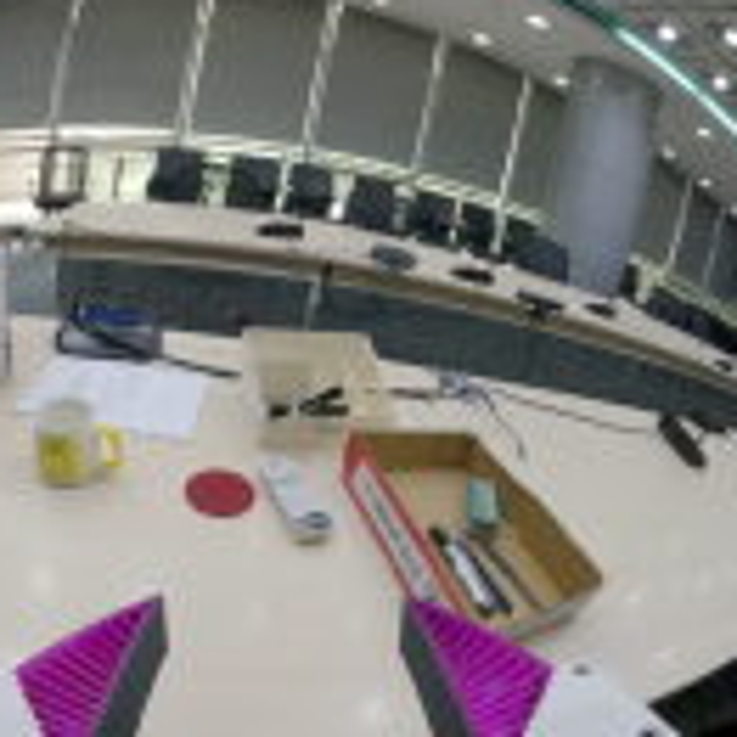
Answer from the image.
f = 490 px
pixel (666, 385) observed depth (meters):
3.14
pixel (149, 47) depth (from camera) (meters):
3.91
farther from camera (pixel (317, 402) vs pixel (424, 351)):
pixel (424, 351)
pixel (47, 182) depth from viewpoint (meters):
3.88
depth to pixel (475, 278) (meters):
2.31
